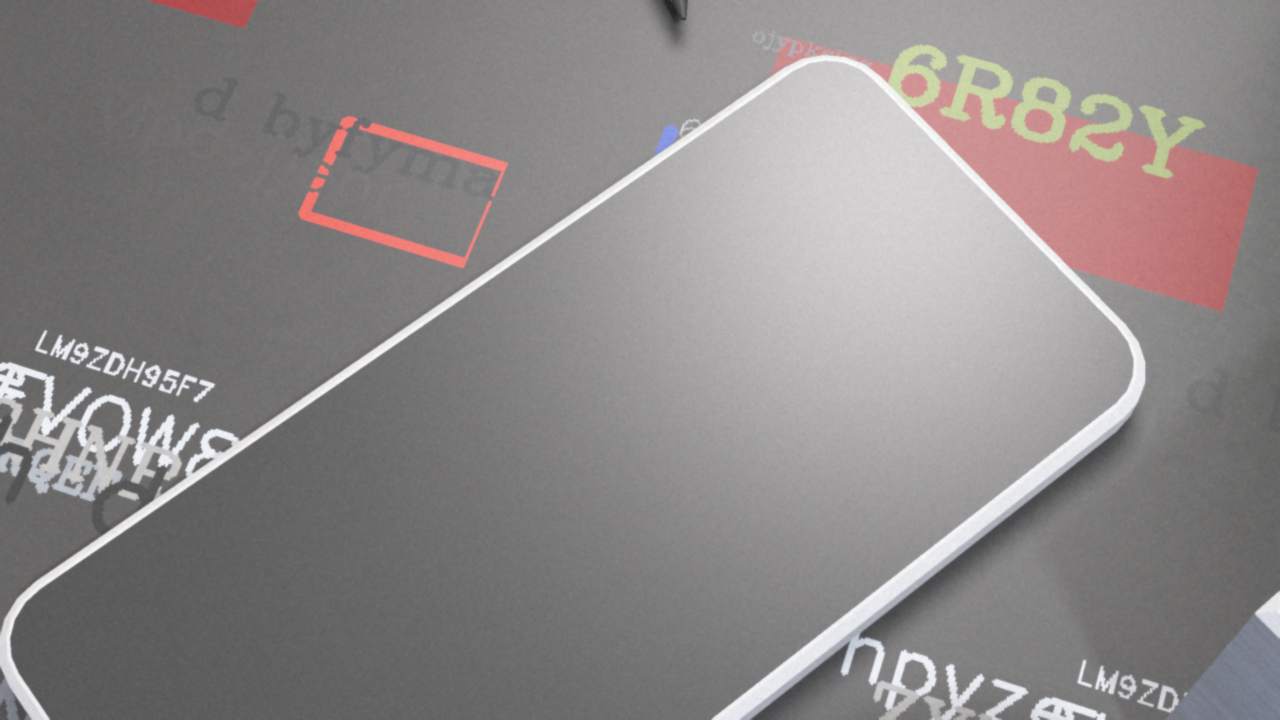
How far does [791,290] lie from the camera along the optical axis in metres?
0.307

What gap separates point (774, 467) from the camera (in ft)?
0.970

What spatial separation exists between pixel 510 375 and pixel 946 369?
0.209ft

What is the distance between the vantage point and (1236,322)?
1.029 ft

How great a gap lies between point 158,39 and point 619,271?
0.089m

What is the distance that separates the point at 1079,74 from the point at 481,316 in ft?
0.346

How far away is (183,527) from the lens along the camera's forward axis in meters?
0.293

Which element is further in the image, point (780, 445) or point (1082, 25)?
point (1082, 25)

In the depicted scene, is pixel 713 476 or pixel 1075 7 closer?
pixel 713 476

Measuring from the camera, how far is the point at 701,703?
0.281m

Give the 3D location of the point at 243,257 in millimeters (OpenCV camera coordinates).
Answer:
(-61, -16, 320)

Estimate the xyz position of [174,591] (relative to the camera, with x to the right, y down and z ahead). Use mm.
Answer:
(-65, 32, 289)

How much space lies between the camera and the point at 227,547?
0.291 meters

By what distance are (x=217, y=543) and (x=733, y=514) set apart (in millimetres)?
73

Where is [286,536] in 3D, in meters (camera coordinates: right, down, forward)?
(-0.050, 0.025, 0.292)

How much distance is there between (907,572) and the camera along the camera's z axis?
289 millimetres

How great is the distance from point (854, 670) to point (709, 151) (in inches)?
3.25

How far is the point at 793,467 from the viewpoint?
29.6cm

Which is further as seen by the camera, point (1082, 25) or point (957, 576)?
point (1082, 25)

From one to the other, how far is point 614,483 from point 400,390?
0.113 ft

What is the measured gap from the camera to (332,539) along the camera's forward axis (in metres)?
0.292
